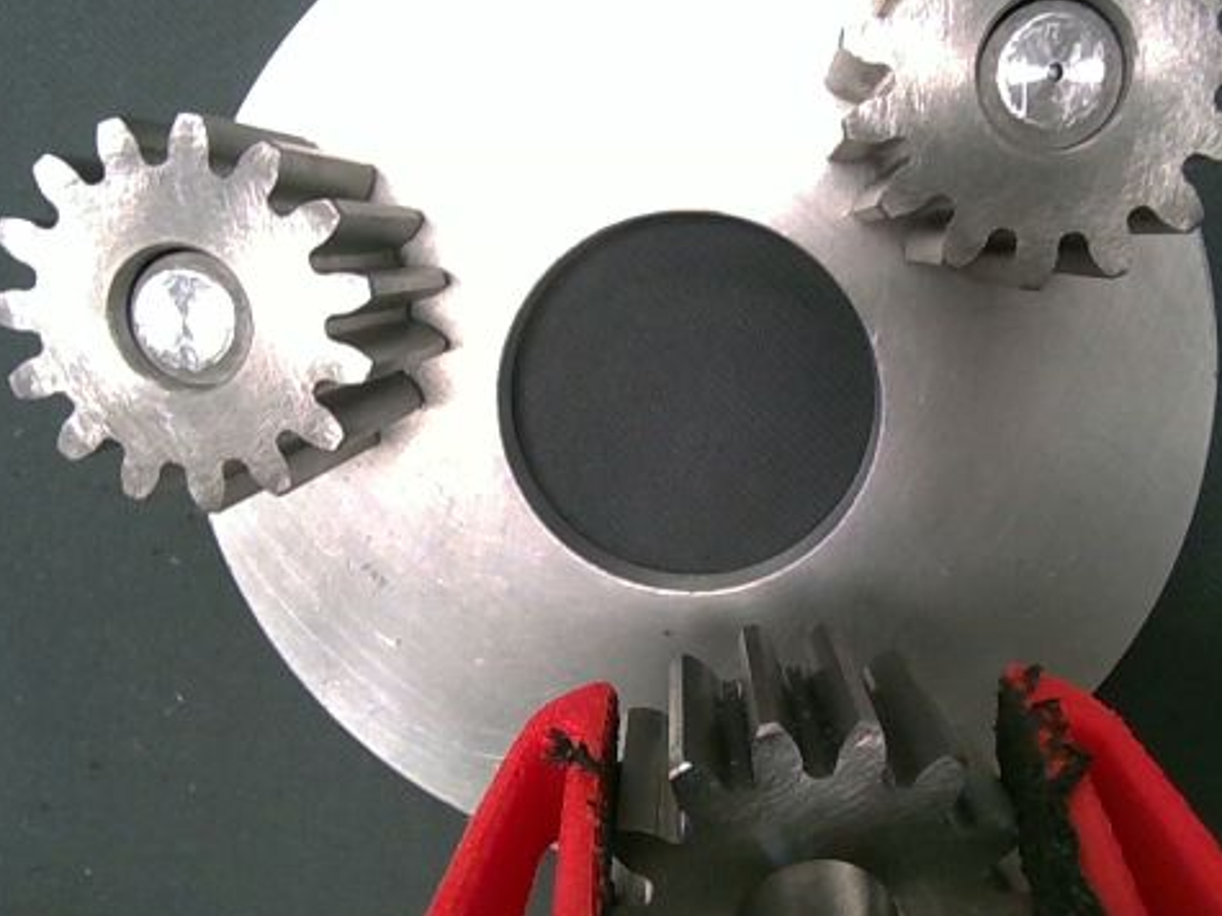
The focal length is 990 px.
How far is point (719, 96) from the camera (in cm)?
12.3
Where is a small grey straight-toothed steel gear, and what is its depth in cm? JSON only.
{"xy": [1038, 60], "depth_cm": 9.8}
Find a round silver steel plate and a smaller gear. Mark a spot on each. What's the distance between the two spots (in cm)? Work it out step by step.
Round silver steel plate: at (587, 47), depth ≈ 12.2 cm
Smaller gear: at (227, 286), depth ≈ 10.4 cm
Gap across the image ≈ 4.8 cm
Depth gap = 12.2 - 10.4 = 1.8 cm
Straight-line distance = sqrt(gap across the image^2 + depth gap^2) = sqrt(4.8^2 + 1.8^2) = 5.1 cm
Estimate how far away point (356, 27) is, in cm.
12.3
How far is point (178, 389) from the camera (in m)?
0.106
